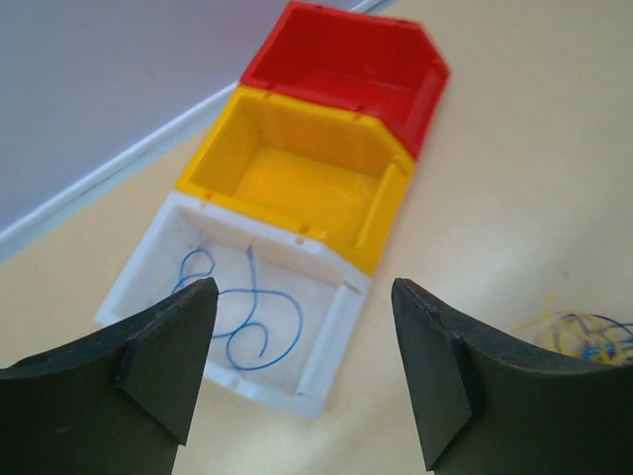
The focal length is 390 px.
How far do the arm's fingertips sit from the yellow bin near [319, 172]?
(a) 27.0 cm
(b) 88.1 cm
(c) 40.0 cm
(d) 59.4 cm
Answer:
a
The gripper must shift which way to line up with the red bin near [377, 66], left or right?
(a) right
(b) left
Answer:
a
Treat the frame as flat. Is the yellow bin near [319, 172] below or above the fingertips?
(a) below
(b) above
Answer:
b
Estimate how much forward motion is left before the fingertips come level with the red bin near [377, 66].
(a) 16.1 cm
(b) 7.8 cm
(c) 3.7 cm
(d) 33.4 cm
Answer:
d
